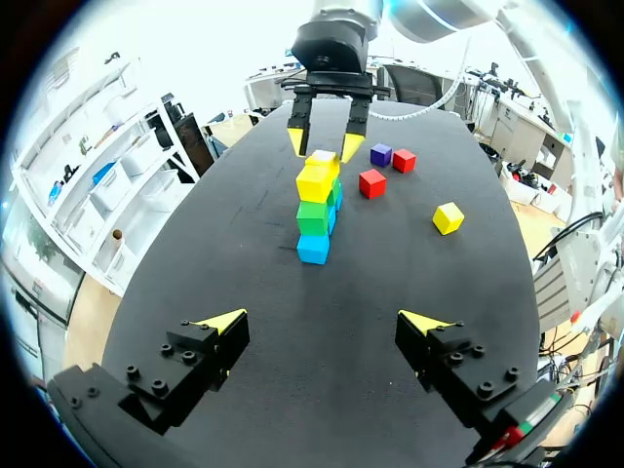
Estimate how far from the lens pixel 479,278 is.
Roughly 0.206 m

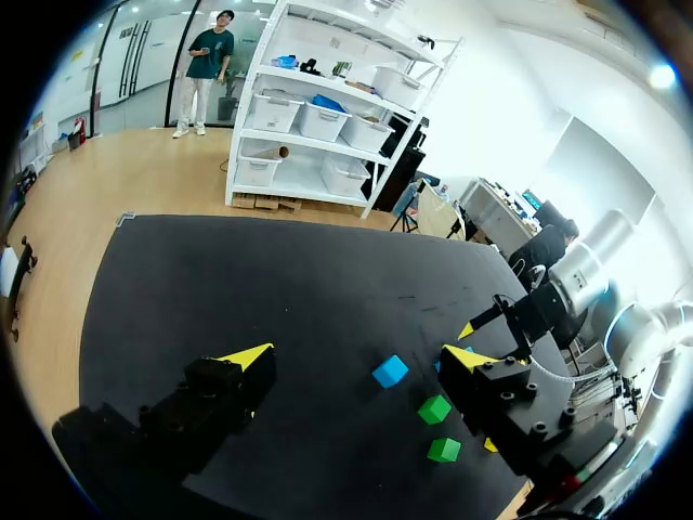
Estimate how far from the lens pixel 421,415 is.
Roughly 0.262 m

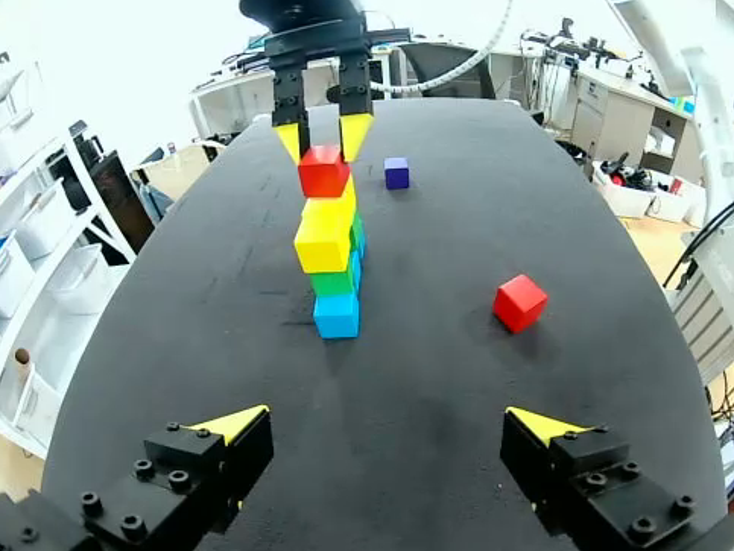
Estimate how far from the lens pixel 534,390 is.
Roughly 0.201 m

